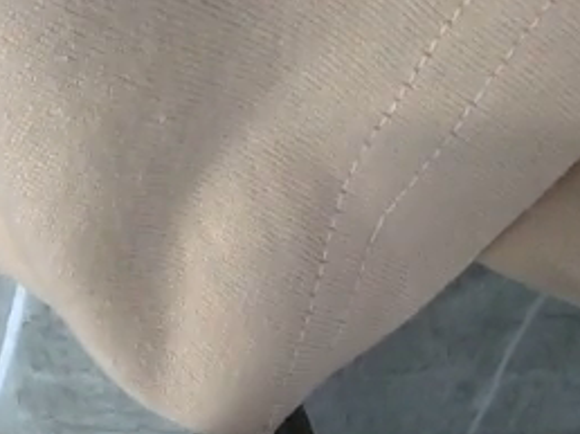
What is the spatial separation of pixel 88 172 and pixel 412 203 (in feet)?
0.13

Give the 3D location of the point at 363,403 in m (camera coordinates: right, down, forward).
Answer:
(0.012, 0.031, 0.143)

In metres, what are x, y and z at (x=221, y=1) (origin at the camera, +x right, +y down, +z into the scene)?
(-0.007, -0.023, 0.098)

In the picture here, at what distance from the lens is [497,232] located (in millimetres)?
110

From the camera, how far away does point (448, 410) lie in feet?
0.46

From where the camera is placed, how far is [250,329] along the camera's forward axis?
4.63 inches

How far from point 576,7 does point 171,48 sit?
1.69 inches

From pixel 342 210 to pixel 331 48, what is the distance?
0.064 feet

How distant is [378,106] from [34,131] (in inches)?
1.58

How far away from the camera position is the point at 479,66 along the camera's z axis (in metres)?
0.10

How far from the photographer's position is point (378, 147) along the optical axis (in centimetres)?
10.4

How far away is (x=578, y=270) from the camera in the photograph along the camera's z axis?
10.9 cm

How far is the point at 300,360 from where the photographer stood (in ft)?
0.40

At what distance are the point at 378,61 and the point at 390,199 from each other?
17 millimetres

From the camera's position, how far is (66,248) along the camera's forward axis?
114 millimetres

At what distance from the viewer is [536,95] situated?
9.7 cm

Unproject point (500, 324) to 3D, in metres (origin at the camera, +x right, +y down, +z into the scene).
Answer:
(0.031, 0.016, 0.131)
